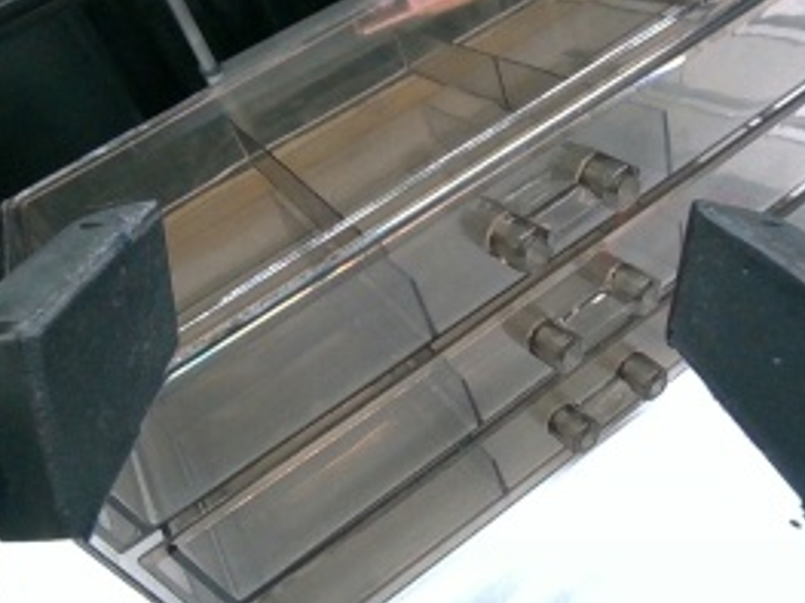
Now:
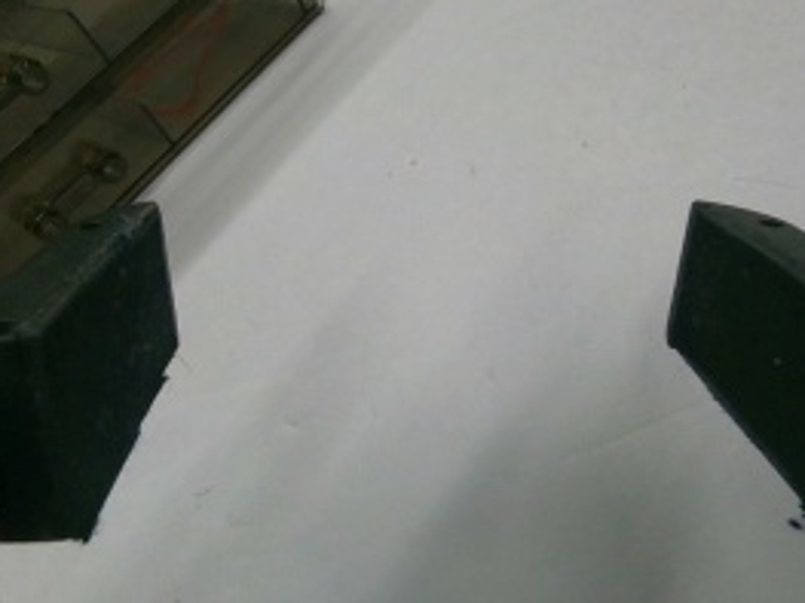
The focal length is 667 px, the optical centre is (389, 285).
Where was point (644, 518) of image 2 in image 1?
out of view
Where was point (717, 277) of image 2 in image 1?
on the gripper
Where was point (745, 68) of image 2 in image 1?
out of view
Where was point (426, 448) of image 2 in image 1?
out of view
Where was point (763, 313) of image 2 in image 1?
on the gripper
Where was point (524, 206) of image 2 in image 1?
out of view
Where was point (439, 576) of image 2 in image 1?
out of view
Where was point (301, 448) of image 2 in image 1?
out of view
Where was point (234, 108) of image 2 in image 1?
hidden
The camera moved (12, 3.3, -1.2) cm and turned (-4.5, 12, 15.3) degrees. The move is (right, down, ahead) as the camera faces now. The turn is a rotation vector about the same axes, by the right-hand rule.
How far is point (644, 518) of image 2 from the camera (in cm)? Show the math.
Match in image 1: out of view, so can't triangulate
Depth by eye ≈ 11.1 cm
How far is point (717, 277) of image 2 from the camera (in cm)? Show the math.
Match in image 1: it moves with the camera, so can't triangulate
Depth by eye ≈ 9.2 cm
